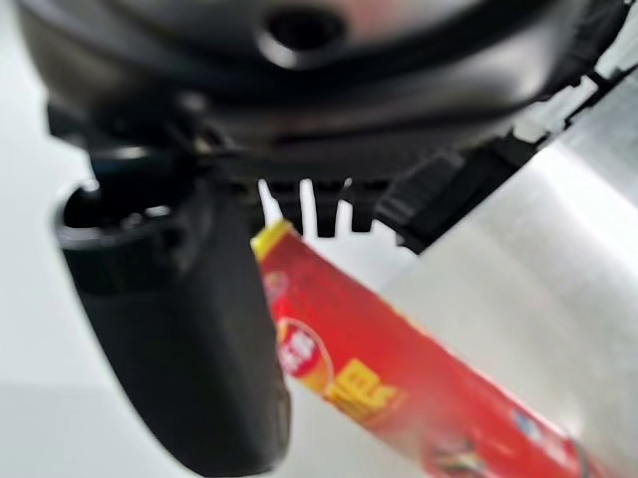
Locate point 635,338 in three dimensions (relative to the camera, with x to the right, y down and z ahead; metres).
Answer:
(0.178, 0.050, 0.167)

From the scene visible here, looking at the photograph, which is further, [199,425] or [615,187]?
[615,187]

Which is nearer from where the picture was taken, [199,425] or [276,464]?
[199,425]

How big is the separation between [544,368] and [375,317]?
14.6 centimetres

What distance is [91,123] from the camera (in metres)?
0.054

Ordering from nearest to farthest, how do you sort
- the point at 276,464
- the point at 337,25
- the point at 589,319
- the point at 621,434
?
the point at 337,25 → the point at 276,464 → the point at 621,434 → the point at 589,319

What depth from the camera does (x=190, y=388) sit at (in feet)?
0.245

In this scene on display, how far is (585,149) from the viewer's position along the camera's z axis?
1.003 feet

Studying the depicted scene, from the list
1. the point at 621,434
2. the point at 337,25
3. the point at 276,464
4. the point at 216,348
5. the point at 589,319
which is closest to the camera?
the point at 337,25

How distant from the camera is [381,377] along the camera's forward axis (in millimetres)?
142

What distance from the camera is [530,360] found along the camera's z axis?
8.56 inches

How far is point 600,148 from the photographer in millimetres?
287

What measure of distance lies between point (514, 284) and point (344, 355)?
8.78 inches

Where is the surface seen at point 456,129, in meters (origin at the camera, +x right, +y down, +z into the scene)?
(0.025, -0.022, 0.055)

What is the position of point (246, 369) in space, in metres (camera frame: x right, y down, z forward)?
(-0.019, 0.033, 0.082)

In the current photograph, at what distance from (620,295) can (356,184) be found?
0.640 feet

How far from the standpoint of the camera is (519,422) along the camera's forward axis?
144mm

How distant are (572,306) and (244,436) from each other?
0.241m

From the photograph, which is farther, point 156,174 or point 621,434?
point 621,434

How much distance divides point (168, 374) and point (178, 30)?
0.228 feet

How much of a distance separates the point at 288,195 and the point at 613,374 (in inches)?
8.00

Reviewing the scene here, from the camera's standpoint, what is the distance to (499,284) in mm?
301

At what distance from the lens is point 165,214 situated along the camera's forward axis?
6.3 cm
